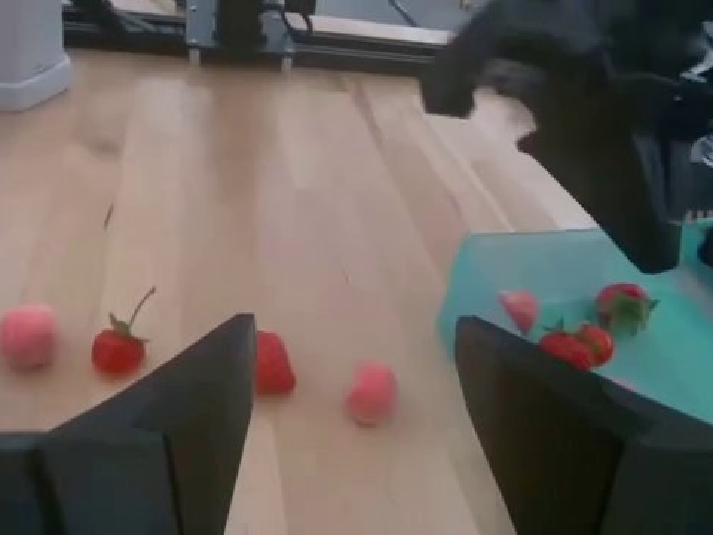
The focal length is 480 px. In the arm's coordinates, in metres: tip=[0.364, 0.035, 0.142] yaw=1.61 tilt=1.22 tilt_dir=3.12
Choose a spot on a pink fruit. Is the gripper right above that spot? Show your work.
Pink fruit: pixel (517, 299)
Spot straight below the gripper: below the picture
Offset right in the picture ≈ 0.149 m
Offset up in the picture ≈ 0.155 m
Picture right, in the arm's axes = (cos(yaw), sin(yaw)) = (cos(1.61), sin(1.61)) = (-0.039, 0.999)
Picture up, in the arm's axes = (-sin(yaw), cos(yaw)) = (-0.999, -0.039)
Move = offset right · picture right + offset up · picture up = 0.149 · (-0.039, 0.999) + 0.155 · (-0.999, -0.039) = (-0.161, 0.143) m
Target = tip + move = (0.364, 0.035) + (-0.161, 0.143) = (0.203, 0.178) m
Length of the move = √((-0.161)² + 0.143²) = 0.215 m
Lined up (within 0.02 m)? 0.215 ≥ 0.02, so no
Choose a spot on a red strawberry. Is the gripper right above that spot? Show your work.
Red strawberry: pixel (272, 364)
Spot straight below the gripper: below the picture
Offset right in the picture ≈ -0.009 m
Offset up in the picture ≈ 0.089 m
Picture right, in the arm's axes = (cos(yaw), sin(yaw)) = (cos(1.61), sin(1.61)) = (-0.039, 0.999)
Picture up, in the arm's axes = (-sin(yaw), cos(yaw)) = (-0.999, -0.039)
Move = offset right · picture right + offset up · picture up = -0.009 · (-0.039, 0.999) + 0.089 · (-0.999, -0.039) = (-0.089, -0.012) m
Target = tip + move = (0.364, 0.035) + (-0.089, -0.012) = (0.275, 0.023) m
Length of the move = √((-0.089)² + (-0.012)²) = 0.090 m
Lined up (within 0.02 m)? 0.090 ≥ 0.02, so no
